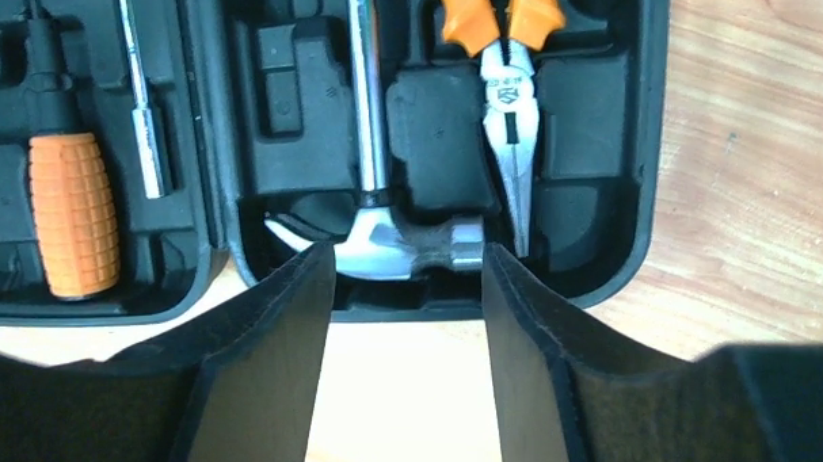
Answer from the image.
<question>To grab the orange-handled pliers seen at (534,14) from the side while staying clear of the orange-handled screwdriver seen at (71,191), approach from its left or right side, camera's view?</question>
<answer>right</answer>
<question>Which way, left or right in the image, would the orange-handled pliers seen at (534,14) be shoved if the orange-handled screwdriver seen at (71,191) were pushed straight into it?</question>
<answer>right</answer>
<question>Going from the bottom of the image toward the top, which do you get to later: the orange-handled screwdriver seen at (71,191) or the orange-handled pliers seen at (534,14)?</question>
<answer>the orange-handled pliers</answer>
